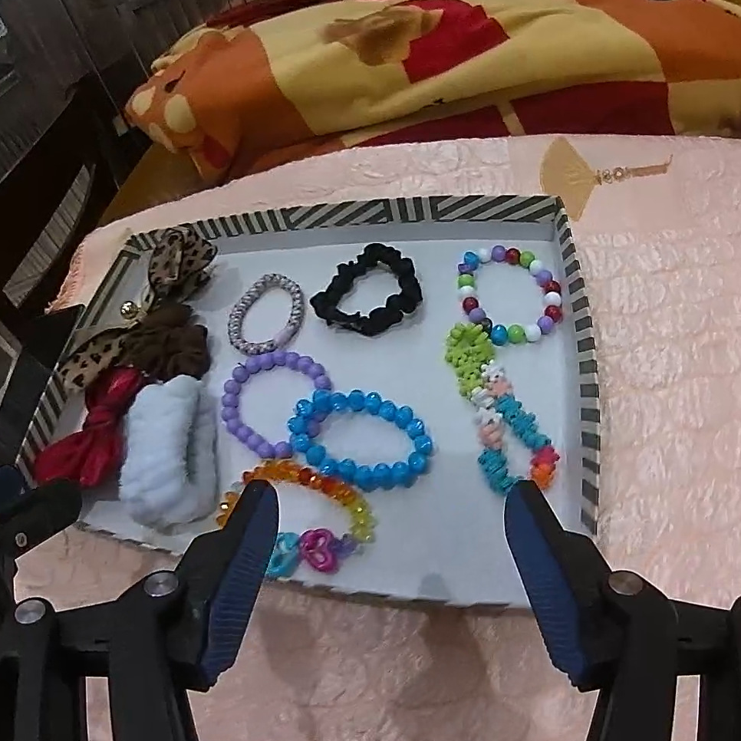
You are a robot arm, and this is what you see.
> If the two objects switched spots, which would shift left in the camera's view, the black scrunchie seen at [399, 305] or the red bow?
The black scrunchie
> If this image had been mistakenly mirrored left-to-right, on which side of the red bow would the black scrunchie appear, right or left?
Left
